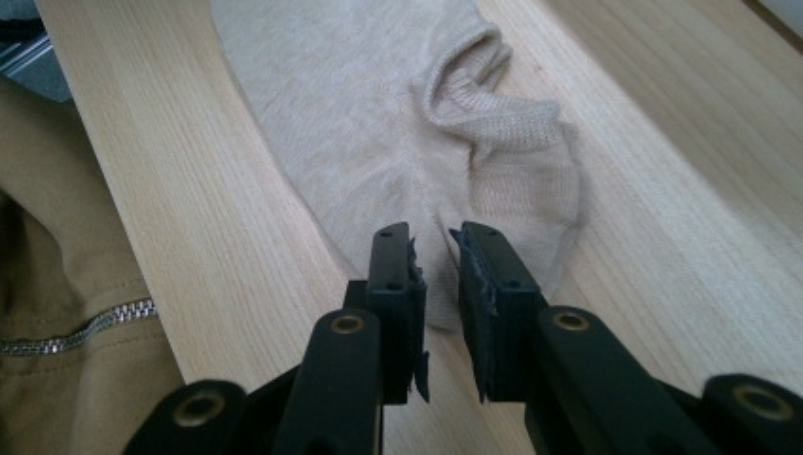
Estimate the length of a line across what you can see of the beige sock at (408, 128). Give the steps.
Actual span ≈ 8.4 cm
Endpoints: (305, 197), (509, 62)
Span in pixels = √((509 - 305)² + (197 - 62)²) = 245 px
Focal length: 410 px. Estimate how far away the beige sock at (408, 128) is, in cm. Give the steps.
Depth = focal length × actual span / span in pixels = 410 × 8.4 / 245 = 14.1 cm
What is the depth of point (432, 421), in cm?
12.2
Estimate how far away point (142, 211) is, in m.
0.158
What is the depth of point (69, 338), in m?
0.169
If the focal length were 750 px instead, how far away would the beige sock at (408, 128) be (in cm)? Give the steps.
Depth = focal length × actual span / span in pixels = 750 × 8.4 / 245 = 25.7 cm
